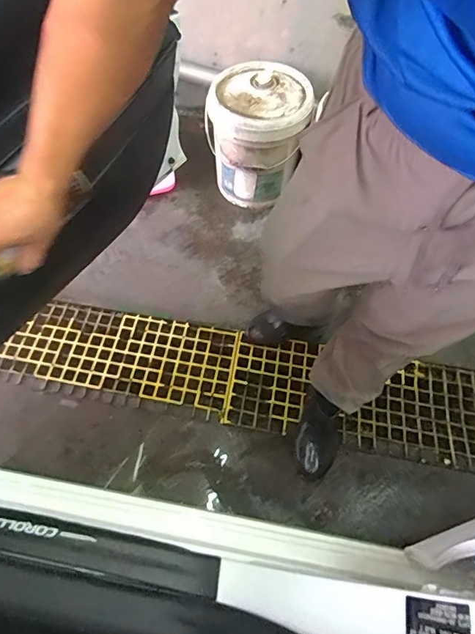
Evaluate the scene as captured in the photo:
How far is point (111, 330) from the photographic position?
1.26 meters

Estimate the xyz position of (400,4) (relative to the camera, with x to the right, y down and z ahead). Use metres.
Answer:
(0.130, -0.249, 0.332)

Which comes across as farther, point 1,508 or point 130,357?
point 130,357

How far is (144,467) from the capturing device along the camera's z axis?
3.502ft

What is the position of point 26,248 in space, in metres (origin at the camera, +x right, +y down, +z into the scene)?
(-0.241, -0.078, 0.471)

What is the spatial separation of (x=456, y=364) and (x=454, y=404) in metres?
0.12

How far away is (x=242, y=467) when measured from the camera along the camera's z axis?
1.09 metres

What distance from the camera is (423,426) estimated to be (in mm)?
1188

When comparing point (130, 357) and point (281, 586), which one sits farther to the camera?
point (130, 357)

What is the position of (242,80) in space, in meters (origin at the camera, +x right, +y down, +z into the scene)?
(0.014, -0.730, 1.276)

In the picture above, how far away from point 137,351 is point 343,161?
2.876 ft

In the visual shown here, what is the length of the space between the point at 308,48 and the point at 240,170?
42.1 cm

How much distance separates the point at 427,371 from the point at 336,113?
3.066 feet

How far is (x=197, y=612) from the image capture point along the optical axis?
0.64 m

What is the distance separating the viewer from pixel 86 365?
1204mm

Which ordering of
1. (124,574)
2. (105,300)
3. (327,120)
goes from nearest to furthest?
(327,120) < (124,574) < (105,300)

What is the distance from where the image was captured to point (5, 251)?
0.46 m

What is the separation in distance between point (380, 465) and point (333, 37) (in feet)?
4.04

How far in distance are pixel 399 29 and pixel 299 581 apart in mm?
633

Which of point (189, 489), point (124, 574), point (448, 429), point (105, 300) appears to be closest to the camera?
point (124, 574)

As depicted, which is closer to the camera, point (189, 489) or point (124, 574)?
point (124, 574)

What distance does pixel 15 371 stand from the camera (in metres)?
1.18

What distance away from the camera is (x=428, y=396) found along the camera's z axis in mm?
1215
